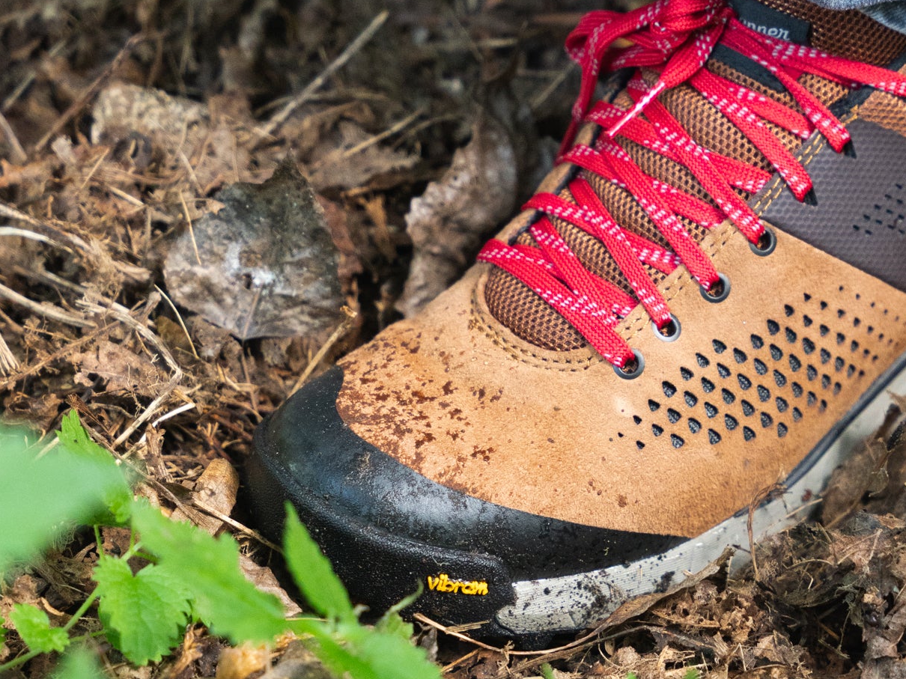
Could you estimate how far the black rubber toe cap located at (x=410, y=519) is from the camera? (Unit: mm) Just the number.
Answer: 426
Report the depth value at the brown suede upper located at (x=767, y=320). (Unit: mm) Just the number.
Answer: 460
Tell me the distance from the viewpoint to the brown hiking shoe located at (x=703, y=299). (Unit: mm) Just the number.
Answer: 457
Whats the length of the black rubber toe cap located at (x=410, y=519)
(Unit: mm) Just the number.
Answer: 103
